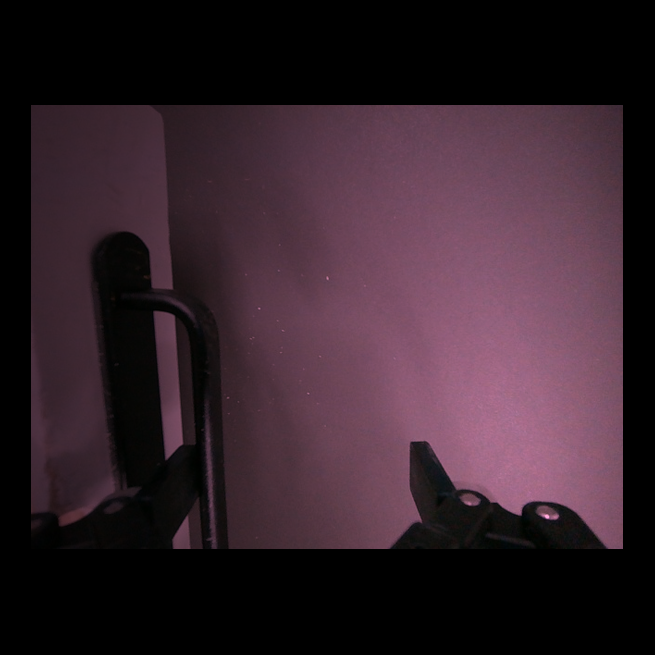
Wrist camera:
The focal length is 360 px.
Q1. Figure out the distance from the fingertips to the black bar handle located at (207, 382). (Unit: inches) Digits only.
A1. 2.5

